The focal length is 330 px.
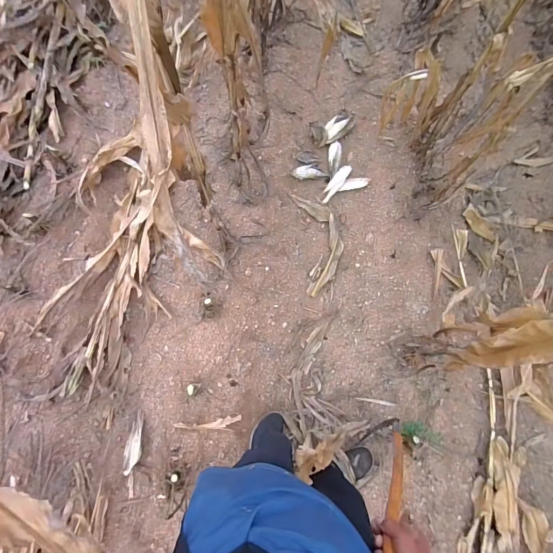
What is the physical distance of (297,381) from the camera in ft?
4.659

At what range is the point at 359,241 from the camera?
158.6 centimetres

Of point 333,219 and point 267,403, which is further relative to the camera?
point 333,219

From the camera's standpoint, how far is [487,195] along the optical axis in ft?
5.637

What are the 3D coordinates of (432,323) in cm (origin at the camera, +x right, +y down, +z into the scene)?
(68.1, 20.7, 145.7)

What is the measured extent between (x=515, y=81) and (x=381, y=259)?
0.788 metres

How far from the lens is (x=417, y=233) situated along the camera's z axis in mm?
1543

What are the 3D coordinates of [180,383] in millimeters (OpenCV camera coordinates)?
(-375, 415, 1297)

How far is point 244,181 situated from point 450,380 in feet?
4.122

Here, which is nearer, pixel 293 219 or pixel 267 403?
pixel 267 403

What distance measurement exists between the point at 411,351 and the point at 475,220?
0.758 m

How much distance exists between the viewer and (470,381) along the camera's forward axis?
4.806 feet

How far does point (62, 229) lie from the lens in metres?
1.453

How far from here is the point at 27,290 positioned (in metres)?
1.342

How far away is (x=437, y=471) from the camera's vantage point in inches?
52.75

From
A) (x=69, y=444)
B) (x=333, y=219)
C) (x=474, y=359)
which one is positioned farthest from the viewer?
(x=333, y=219)

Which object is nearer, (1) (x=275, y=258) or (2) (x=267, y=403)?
(2) (x=267, y=403)

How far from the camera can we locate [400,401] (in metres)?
1.351

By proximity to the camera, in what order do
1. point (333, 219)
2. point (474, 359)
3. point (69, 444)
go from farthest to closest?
point (333, 219) > point (69, 444) > point (474, 359)

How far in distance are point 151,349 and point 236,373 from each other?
0.376 m

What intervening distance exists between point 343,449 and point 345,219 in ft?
3.343

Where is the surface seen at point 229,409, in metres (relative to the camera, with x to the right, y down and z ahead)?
(-0.182, 0.521, 1.298)

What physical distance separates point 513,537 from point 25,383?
196.1 cm
